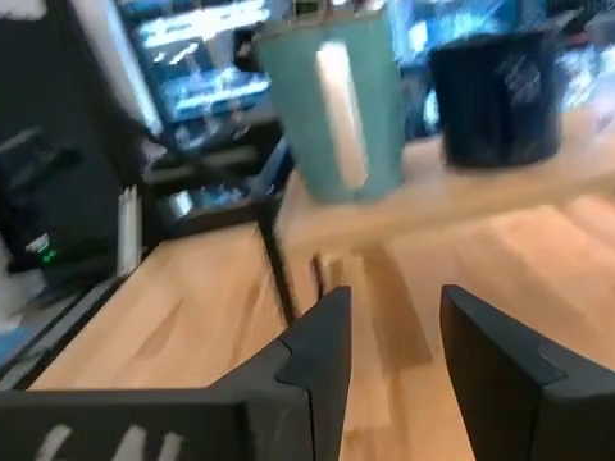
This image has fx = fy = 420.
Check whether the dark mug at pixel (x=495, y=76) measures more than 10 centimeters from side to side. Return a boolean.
False

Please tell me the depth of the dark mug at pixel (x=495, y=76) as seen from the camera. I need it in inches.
10.2 inches.

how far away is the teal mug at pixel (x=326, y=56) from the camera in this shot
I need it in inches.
9.4 inches.

